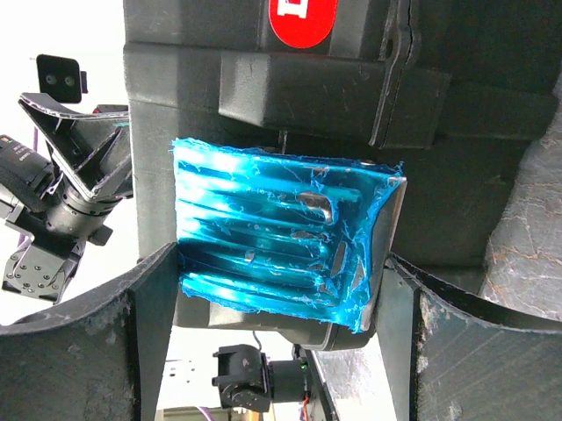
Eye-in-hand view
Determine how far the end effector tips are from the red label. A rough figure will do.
Distance is 0.09m.
